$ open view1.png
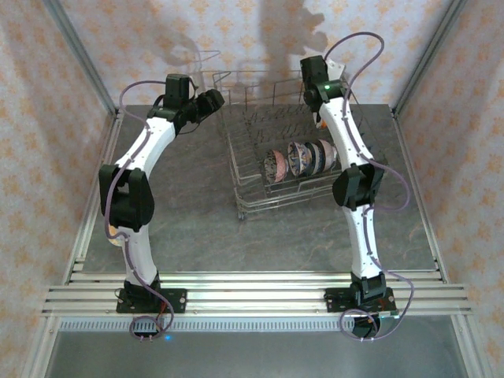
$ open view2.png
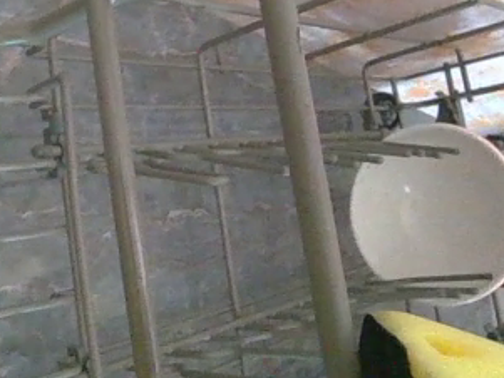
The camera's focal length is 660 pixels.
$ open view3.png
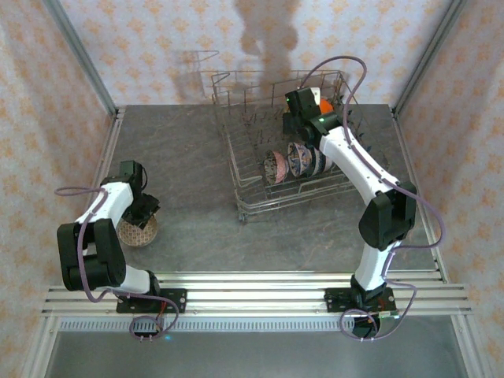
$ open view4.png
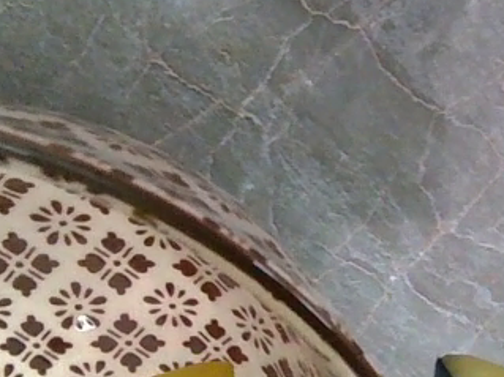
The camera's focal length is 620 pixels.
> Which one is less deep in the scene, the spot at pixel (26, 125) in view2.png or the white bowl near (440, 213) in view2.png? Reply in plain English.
Depth-wise, of the spot at pixel (26, 125) in view2.png and the white bowl near (440, 213) in view2.png, the nearer is the spot at pixel (26, 125) in view2.png.
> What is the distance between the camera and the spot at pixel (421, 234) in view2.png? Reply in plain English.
In camera coordinates, the spot at pixel (421, 234) in view2.png has a depth of 0.470 metres.
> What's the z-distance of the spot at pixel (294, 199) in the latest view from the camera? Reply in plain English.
The spot at pixel (294, 199) in the latest view has a depth from the camera of 0.119 metres.
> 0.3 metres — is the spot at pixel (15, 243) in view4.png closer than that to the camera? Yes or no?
yes
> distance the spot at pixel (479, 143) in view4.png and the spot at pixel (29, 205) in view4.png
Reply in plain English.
Measured in 3D, the distance from the spot at pixel (479, 143) in view4.png to the spot at pixel (29, 205) in view4.png is 0.080 metres.
